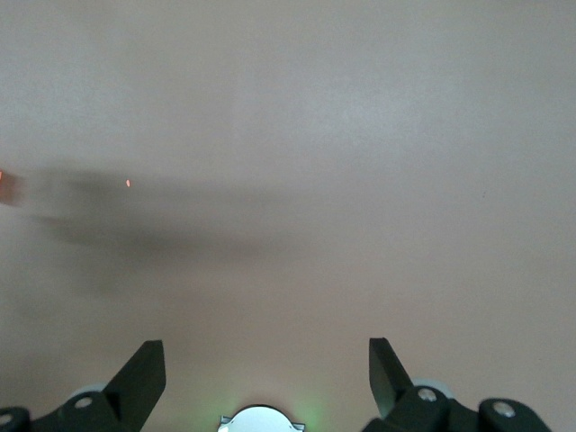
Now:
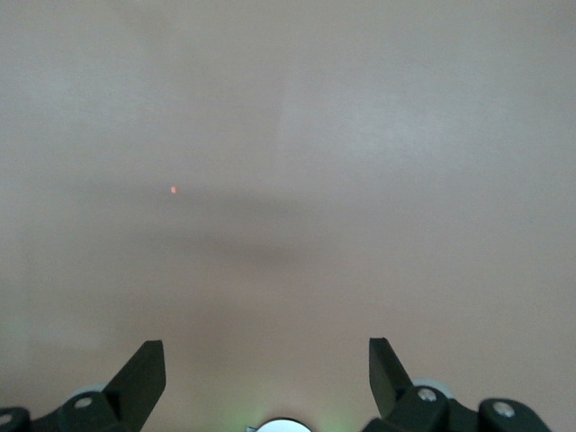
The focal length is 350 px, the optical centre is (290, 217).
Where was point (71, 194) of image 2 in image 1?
[18, 193]
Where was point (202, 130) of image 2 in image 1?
[153, 119]
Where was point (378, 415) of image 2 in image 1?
on the gripper
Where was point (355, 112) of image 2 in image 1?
[309, 95]
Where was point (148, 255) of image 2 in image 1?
[106, 252]
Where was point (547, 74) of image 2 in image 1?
[493, 51]
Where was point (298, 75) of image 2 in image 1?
[249, 58]
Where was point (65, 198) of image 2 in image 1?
[11, 198]
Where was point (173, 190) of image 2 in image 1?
[127, 183]
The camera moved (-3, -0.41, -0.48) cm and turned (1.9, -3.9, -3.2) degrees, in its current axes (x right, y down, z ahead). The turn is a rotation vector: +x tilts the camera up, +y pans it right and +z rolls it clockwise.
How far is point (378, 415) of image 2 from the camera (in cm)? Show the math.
Same point in image 1: it moves with the camera, so can't triangulate
Depth by eye ≈ 72.0 cm
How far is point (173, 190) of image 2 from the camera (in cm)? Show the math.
Same point in image 1: (127, 183)
Lens distortion: small
Corrected for the turn = (127, 183) rotated by (-1.9, 3.9, 3.2) degrees = (157, 187)
Parallax in x = 157 − 173 = -16 px
Pixels from centre = 157 − 290 = -133 px
Depth = (focal length × move right − pixels from centre × move ahead) / parallax = (350 × (-3) − (-133) × (-0.48)) / (-16) = (-1050 − 63.84) / (-16) = -1113.84 / (-16) = 69.6 cm
